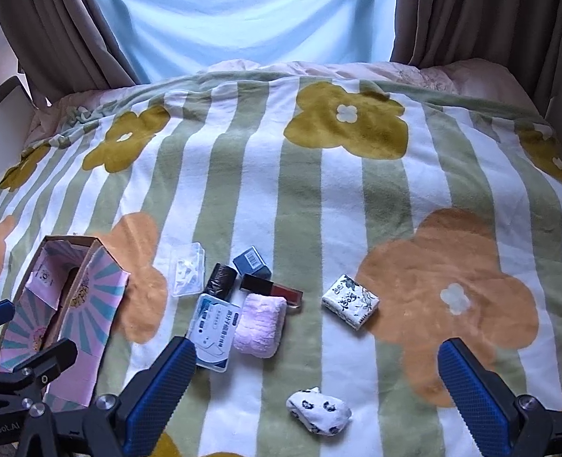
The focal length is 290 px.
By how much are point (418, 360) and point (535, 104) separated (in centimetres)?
94.8

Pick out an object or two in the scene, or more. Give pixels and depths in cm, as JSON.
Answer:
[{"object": "dark lipstick-like tube", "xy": [270, 288], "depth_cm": 36.9}, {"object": "striped flower blanket", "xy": [362, 183], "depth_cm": 43.5}, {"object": "spotted white sock", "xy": [319, 412], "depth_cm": 25.1}]

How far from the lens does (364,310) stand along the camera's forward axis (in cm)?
33.5

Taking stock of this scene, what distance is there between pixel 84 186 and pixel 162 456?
1.946 feet

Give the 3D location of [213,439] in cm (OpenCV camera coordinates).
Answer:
(-8.8, 24.1, 26.1)

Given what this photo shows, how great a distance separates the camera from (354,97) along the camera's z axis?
573mm

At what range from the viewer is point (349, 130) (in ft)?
1.72

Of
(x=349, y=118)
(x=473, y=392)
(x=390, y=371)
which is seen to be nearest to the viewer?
(x=473, y=392)

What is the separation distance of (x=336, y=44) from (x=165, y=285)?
959 mm

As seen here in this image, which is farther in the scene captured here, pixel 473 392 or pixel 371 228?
pixel 371 228

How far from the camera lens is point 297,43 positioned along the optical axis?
899 millimetres

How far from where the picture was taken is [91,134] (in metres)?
0.75

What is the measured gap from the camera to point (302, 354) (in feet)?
1.09

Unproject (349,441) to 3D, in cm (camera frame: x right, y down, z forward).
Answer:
(6.9, 22.8, 24.0)

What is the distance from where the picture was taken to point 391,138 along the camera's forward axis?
1.606ft

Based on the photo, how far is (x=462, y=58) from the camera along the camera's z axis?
649mm

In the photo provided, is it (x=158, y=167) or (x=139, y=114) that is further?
(x=139, y=114)

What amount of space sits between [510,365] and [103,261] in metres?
0.59
